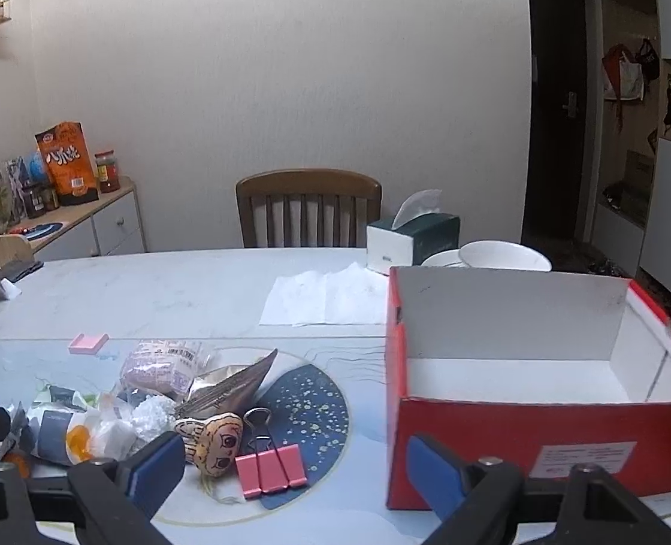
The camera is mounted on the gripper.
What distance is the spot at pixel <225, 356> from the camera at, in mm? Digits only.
485
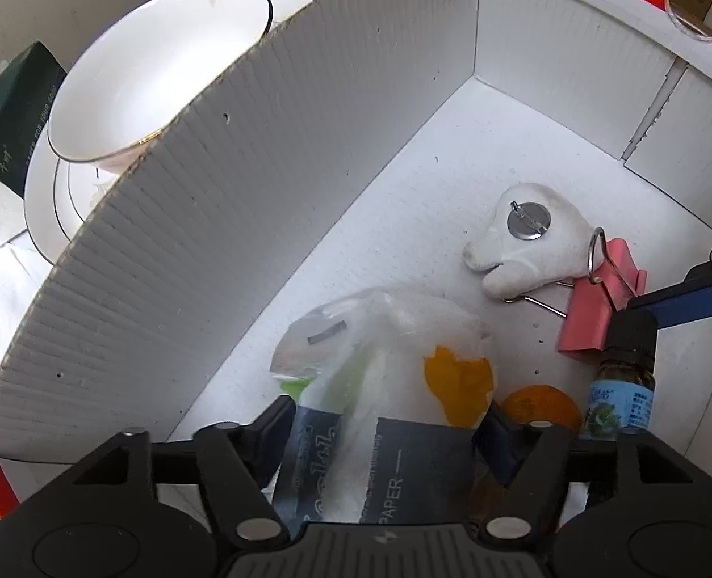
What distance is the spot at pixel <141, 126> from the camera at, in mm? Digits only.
175
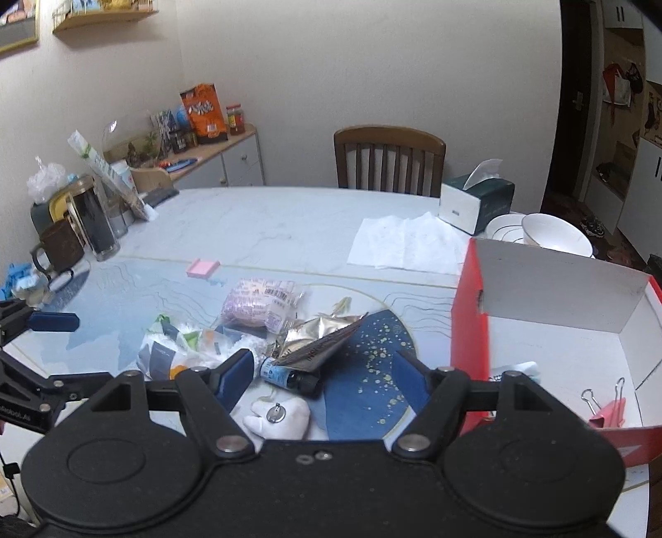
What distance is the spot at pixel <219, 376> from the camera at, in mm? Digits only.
103
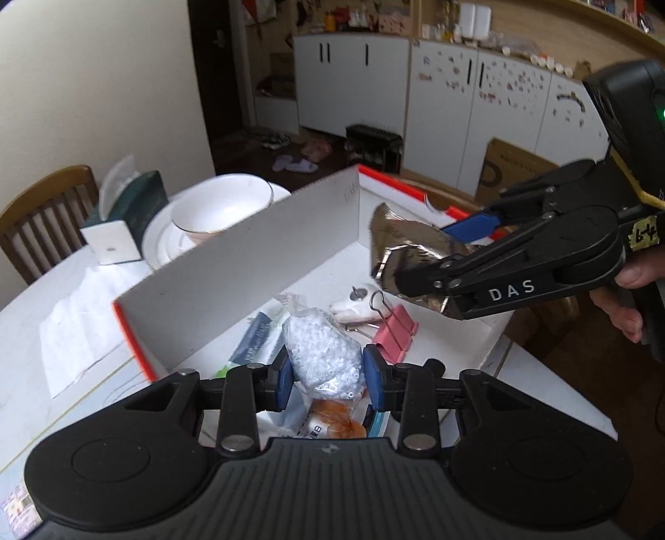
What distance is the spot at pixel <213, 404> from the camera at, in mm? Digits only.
91
